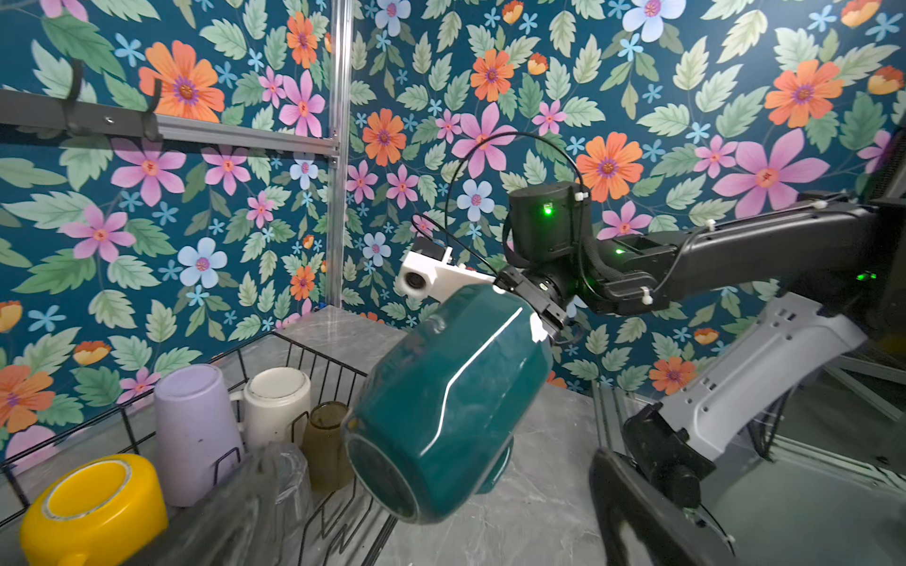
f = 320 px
fingertip plane to the white mug located at x=275, y=395	248 mm
the yellow mug located at x=92, y=520 side relative to gripper (left/right)	left
distance, fingertips to the dark green mug located at x=451, y=390	68 mm
the white mug located at x=275, y=395 lateral position vs fingertips	202 mm to the left
tool-frame up/down offset to the yellow mug located at x=92, y=520	177 mm down
forward distance from the jaw tips along the gripper's pointing direction to the yellow mug located at x=92, y=520	86 mm
